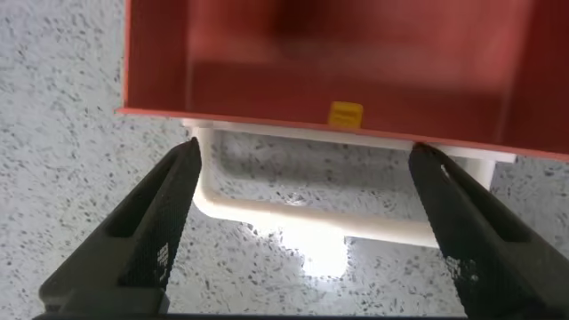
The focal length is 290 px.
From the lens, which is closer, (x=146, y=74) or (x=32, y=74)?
(x=146, y=74)

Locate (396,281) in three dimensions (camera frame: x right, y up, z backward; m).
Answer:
(0.078, -0.081, -0.196)

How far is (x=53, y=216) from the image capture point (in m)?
0.21

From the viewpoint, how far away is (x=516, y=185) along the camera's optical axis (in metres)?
0.18

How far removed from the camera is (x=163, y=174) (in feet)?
0.33

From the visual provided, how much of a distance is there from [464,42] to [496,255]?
137 millimetres

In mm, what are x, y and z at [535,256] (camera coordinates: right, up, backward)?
(62, -23, -69)

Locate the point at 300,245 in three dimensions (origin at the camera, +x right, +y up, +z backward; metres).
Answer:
(0.012, -0.057, -0.198)

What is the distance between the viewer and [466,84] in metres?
0.16

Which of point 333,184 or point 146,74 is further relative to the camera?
point 333,184

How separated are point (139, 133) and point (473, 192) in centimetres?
19.2

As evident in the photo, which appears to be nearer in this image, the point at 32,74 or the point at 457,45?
the point at 457,45

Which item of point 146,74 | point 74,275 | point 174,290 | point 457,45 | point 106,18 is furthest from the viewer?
point 174,290

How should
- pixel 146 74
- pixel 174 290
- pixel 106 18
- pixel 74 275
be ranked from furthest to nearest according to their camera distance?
pixel 174 290 → pixel 106 18 → pixel 146 74 → pixel 74 275

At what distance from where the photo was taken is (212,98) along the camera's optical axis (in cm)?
18.2

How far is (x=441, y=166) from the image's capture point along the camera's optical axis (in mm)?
101

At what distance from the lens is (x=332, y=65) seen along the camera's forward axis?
0.565 ft

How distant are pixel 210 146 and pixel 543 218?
217 mm

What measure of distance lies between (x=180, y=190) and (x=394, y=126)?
126mm

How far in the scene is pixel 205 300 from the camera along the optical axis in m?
0.21

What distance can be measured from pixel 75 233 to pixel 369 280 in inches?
8.52

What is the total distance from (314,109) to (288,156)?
3.5 centimetres

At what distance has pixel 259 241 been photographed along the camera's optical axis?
0.657ft
